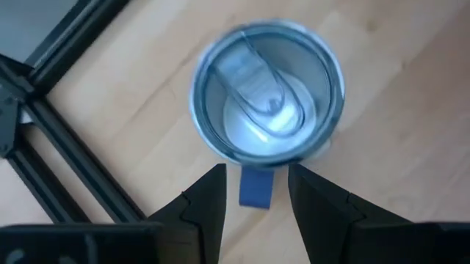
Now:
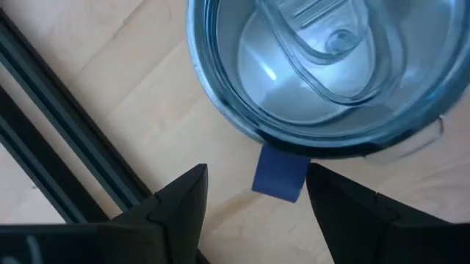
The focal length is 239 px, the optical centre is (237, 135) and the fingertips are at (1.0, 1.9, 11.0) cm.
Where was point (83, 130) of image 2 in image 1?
[106, 183]
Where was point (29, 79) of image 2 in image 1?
[69, 150]
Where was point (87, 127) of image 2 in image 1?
[109, 182]
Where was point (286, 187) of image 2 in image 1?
[261, 197]
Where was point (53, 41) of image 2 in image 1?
[92, 125]
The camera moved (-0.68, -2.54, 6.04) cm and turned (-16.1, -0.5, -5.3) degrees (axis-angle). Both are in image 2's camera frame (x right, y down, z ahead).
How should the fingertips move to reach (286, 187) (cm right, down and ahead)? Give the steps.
Same point in image 1: (261, 197)
Lens distortion: small
With the camera's turn undone = (261, 197) rotated by (16.1, 0.5, 5.3) degrees = (260, 131)
Disparity in y = 131 − 187 = -56 px
Pixels from centre = 131 − 135 = -4 px
Depth = (focal length × move down − pixels from centre × move ahead) / disparity = (239 × (-2.54) − (-4) × 6.04) / (-56) = (-607.06 − (-24.16)) / (-56) = -582.9 / (-56) = 10.4 cm
Right of the camera = (x − centre x) × depth / focal length = (286 − 237) × 10.4 / 239 = 2.1 cm
Down from the camera = (y − centre y) × depth / focal length = (187 − 135) × 10.4 / 239 = 2.3 cm
Offset = (right, down, depth) − fingertips = (2.1, 2.3, 10.4) − (1.0, 1.9, 11.0) = (1.1, 0.4, -0.6) cm
Between the fingers? yes
